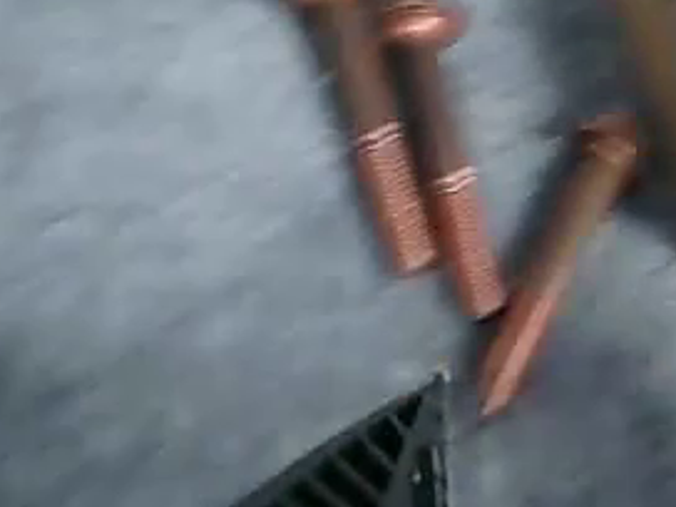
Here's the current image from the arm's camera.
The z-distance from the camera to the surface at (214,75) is 24.2cm.
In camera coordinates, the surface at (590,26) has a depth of 26.5cm.
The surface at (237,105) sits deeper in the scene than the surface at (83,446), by 3.7cm.
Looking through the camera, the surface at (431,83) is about 23.8cm away.
